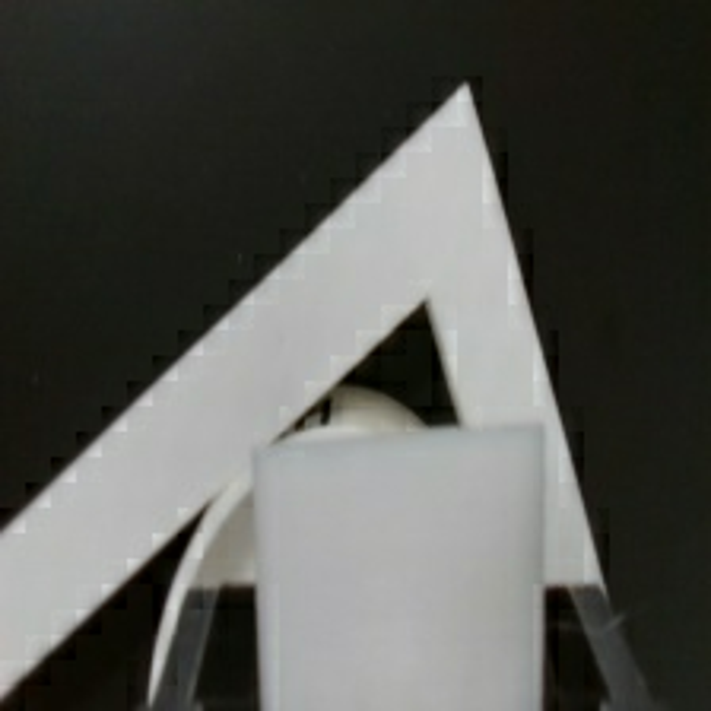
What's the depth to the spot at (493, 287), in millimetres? 119
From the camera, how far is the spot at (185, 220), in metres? 0.148
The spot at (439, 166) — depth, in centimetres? 11.7
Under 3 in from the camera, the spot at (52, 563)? No.
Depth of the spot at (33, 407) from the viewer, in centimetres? 15.3
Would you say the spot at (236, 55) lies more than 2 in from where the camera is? Yes.
